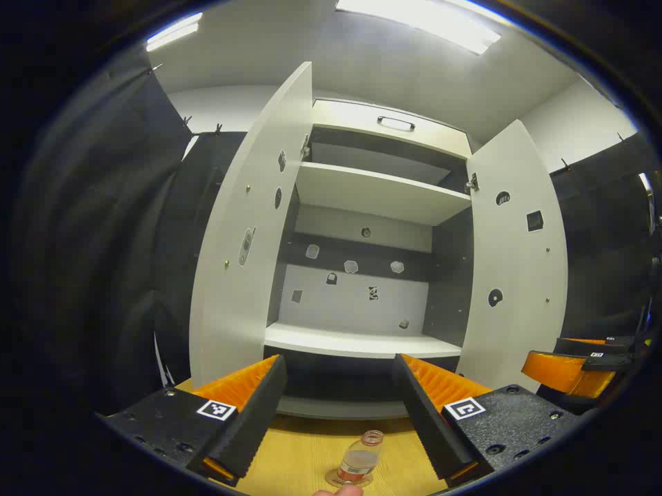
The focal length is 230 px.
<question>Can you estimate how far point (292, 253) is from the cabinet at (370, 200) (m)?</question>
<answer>Roughly 0.313 meters in a straight line.</answer>
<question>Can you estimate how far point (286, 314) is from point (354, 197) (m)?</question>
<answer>Roughly 0.467 meters in a straight line.</answer>
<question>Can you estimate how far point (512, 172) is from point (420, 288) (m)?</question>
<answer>Roughly 0.521 meters in a straight line.</answer>
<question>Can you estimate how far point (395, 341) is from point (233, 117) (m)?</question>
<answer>Roughly 1.592 meters in a straight line.</answer>
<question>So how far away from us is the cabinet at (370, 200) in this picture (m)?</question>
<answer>Looks like 0.642 meters.</answer>
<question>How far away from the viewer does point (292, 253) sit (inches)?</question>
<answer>About 27.9 inches.</answer>
